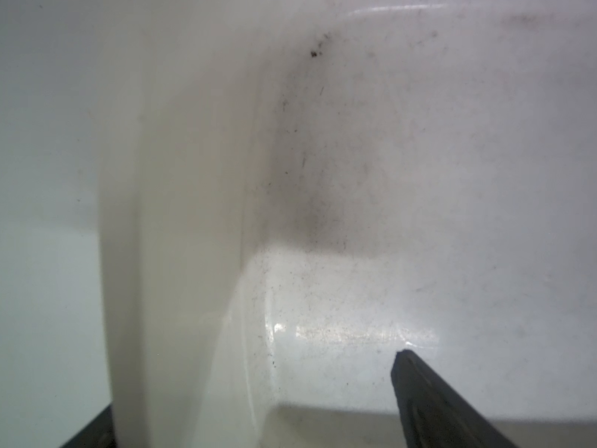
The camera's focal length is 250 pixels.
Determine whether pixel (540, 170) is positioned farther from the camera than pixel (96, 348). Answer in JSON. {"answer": false}
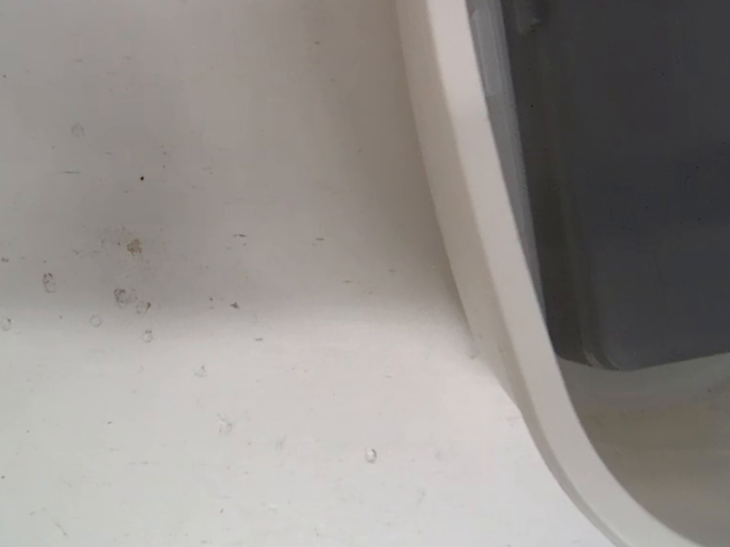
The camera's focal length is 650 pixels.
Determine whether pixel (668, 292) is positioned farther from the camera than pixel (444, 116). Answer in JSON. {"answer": true}
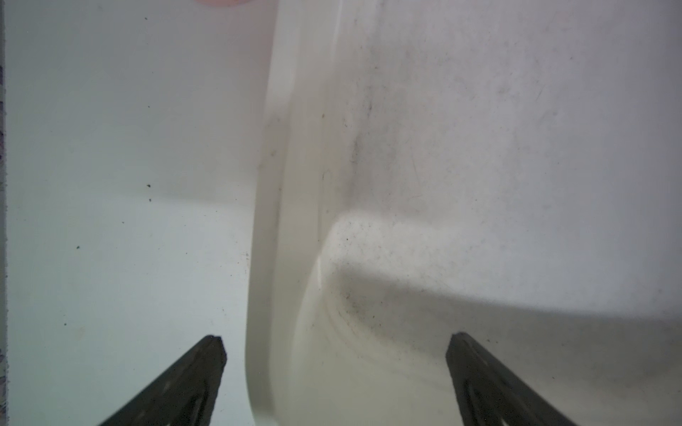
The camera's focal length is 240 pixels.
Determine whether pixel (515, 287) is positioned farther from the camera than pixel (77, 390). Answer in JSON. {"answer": false}
